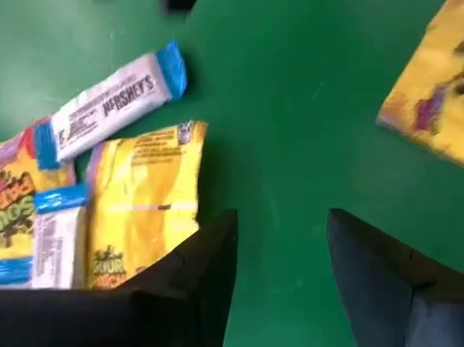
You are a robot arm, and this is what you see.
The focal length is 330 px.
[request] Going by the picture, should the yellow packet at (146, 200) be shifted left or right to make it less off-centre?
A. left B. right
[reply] B
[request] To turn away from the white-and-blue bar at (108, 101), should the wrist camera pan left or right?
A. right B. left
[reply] A
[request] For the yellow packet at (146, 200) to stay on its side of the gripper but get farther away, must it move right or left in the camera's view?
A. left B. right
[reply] A
